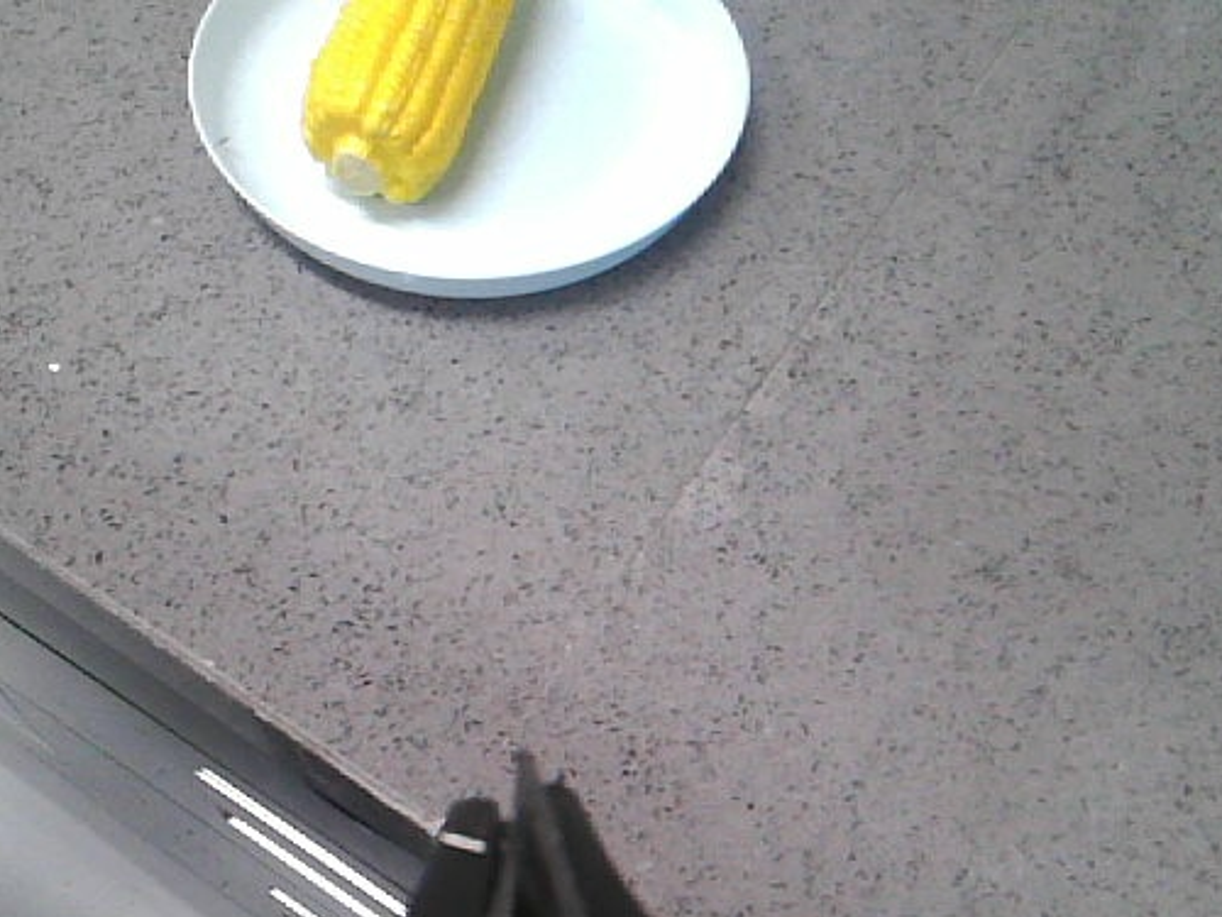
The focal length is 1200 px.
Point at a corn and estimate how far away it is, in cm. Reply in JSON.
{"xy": [399, 72], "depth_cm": 35.7}
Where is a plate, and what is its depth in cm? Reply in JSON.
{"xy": [617, 99], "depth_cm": 42.0}
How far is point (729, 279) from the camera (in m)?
0.386
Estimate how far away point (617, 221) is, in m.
0.386
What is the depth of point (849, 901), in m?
0.294
